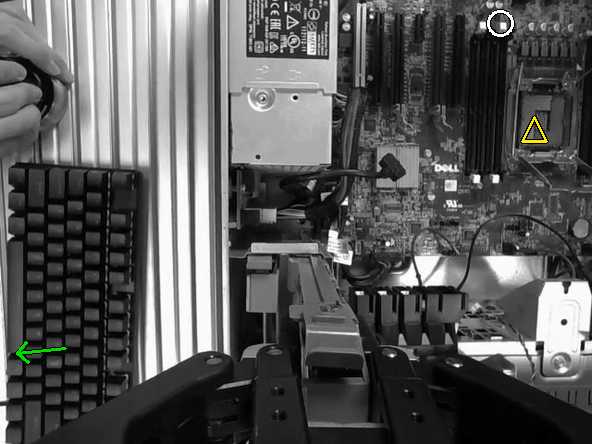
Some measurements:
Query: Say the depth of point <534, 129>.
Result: 383 millimetres
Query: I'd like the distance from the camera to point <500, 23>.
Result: 354 millimetres
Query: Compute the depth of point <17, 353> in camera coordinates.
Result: 370 millimetres
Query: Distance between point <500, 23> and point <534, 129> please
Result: 114 millimetres
